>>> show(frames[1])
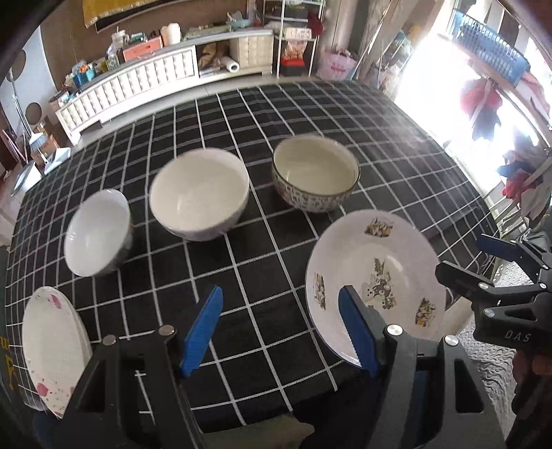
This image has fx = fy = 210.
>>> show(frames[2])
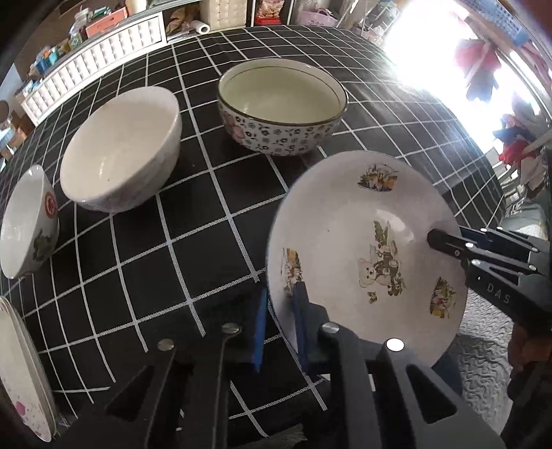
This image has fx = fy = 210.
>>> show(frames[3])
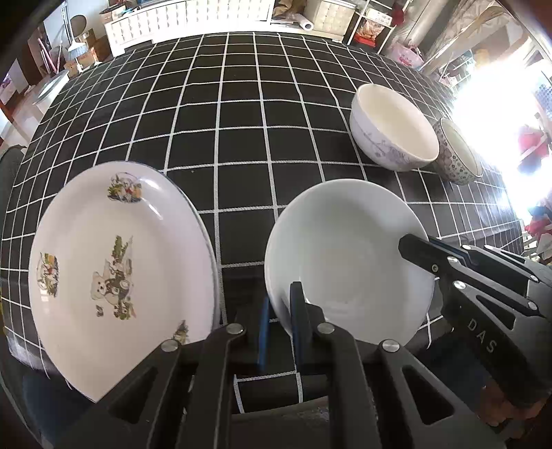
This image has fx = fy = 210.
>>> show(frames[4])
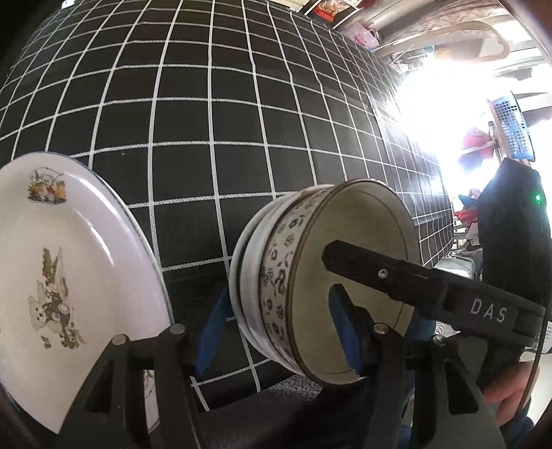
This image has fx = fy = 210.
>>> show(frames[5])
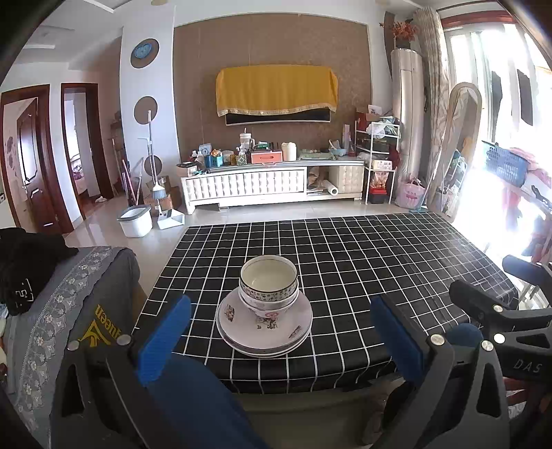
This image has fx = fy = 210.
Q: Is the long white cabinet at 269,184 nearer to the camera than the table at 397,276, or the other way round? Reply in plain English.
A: The table.
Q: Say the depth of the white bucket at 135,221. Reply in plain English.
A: The camera is 1474 mm from the white bucket at 135,221.
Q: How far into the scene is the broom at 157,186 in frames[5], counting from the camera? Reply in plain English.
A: Maybe 1578 mm.
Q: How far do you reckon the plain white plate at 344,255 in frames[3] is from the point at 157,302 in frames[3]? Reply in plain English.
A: I'd say 137 mm.
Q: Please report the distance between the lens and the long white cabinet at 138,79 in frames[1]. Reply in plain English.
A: The camera is 920 mm from the long white cabinet at 138,79 in frames[1].
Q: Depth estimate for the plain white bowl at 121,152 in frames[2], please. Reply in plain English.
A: About 142 mm.
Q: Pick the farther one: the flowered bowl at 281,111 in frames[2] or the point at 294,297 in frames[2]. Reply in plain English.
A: The flowered bowl at 281,111 in frames[2] is deeper.
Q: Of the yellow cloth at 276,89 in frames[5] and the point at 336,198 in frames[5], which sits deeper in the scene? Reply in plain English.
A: It's the point at 336,198 in frames[5].
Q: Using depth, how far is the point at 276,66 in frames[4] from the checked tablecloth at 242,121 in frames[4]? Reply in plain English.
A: Approximately 98 mm.
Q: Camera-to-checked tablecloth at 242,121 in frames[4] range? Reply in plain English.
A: About 149 mm.
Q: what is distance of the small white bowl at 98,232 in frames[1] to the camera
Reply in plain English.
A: Maybe 205 mm.
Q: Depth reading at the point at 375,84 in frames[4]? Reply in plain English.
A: Close to 302 mm.
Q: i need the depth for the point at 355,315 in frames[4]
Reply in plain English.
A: Approximately 79 mm.
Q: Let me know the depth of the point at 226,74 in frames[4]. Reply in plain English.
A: Maybe 145 mm.
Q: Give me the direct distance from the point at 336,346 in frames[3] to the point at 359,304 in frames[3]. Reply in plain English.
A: I'd say 88 mm.
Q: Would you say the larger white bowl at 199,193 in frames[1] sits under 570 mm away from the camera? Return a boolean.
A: true
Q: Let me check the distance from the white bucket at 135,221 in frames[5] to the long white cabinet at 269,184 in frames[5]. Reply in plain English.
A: I'd say 1227 mm.
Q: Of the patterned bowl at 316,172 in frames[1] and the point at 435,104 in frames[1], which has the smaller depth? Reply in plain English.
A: Going with the patterned bowl at 316,172 in frames[1].
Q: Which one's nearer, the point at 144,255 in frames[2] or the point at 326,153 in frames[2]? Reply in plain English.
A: The point at 144,255 in frames[2], I think.
